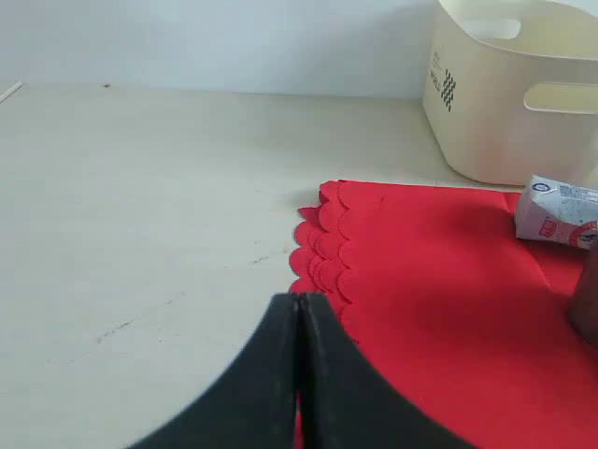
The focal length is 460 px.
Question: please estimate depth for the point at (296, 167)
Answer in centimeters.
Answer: 50.1 centimeters

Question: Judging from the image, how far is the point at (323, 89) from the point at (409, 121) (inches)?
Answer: 5.3 inches

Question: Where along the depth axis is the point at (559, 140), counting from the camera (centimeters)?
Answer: 44.1 centimeters

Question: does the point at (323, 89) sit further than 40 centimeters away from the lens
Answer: yep

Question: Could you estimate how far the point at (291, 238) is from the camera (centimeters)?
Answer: 40.3 centimeters

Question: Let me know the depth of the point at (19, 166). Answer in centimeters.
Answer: 48.5 centimeters

